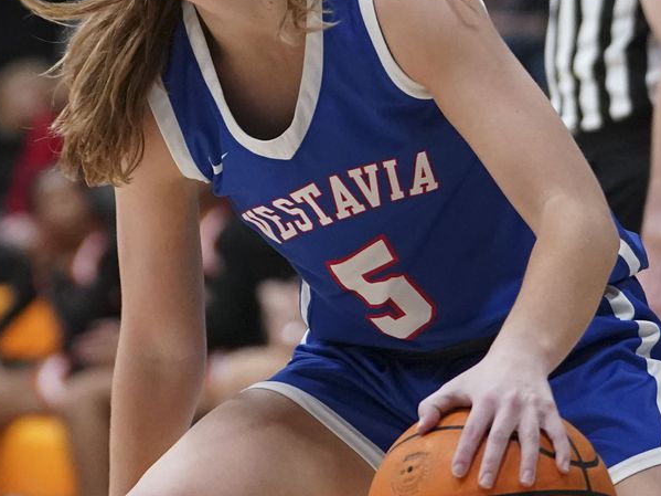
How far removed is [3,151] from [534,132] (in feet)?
61.4

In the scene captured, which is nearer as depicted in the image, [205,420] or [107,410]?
[205,420]

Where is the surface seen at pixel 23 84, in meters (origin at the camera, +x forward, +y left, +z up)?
(19.62, 1.49, 0.80)

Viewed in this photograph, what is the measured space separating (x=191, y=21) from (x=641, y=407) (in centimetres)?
85

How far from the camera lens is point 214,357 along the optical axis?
12.6 meters

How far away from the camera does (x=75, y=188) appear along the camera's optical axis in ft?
46.2

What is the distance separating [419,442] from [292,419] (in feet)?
2.57

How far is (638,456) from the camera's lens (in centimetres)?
512

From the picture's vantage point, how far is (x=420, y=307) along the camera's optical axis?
5468mm

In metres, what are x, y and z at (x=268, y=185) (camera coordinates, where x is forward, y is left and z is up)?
(5.38, 0.08, 0.08)

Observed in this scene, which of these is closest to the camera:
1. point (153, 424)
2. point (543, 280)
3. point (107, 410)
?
point (543, 280)

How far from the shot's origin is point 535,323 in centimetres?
474

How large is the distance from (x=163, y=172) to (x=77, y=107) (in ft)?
0.52

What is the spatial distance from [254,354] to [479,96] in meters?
7.02

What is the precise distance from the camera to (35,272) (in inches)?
581

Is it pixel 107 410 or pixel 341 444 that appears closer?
pixel 341 444

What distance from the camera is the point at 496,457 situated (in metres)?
4.47

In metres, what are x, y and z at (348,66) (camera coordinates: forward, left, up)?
(5.25, -0.02, 0.24)

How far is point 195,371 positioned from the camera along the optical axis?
5.75 meters

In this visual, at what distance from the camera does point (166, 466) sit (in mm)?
5175

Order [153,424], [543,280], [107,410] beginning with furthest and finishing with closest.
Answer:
[107,410]
[153,424]
[543,280]

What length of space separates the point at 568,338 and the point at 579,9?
88.2 inches
